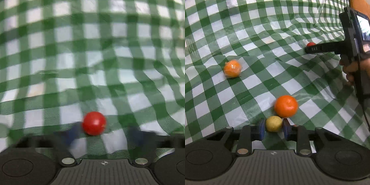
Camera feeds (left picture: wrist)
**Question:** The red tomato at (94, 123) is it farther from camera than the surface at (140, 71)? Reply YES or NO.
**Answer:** NO

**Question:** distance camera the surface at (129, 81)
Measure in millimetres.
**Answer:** 212 millimetres

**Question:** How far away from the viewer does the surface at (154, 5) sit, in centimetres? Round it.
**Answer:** 21 centimetres

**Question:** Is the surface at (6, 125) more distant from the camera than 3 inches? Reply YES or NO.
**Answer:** YES

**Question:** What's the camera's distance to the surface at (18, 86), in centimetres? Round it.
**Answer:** 22 centimetres

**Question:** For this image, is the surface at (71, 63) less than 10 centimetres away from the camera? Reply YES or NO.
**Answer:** NO

